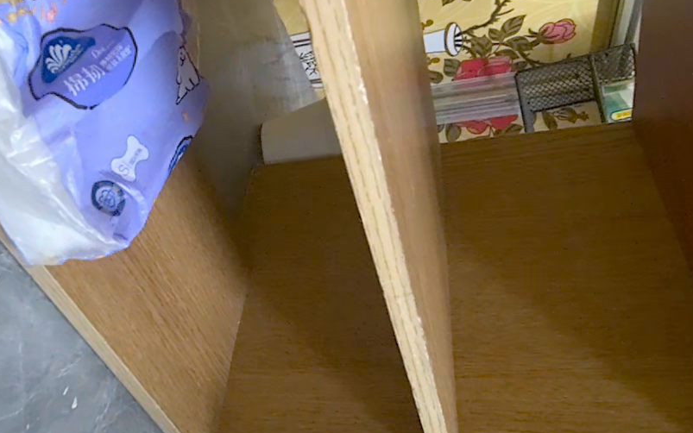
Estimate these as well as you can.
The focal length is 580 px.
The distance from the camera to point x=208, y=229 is 40cm.
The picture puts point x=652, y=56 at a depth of 41cm.
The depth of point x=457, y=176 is 48cm.
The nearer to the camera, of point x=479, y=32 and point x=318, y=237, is point x=318, y=237.
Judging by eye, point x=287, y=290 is 44cm from the camera.
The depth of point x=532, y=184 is 46cm.
